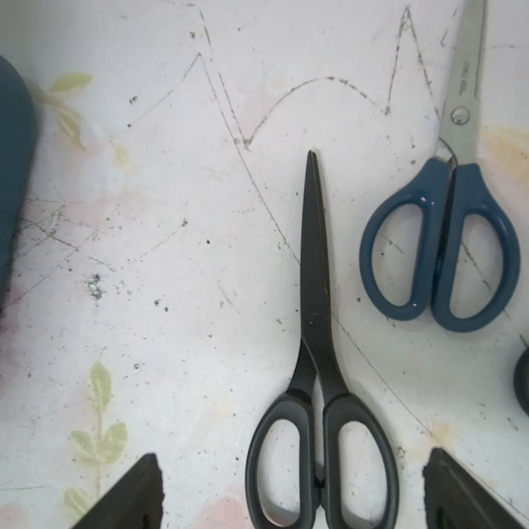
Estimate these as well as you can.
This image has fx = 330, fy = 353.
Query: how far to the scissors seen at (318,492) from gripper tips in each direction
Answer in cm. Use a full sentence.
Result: For the jaws to reach the scissors seen at (318,492), they need to travel 1.3 cm right, 6.7 cm down and 3.7 cm forward.
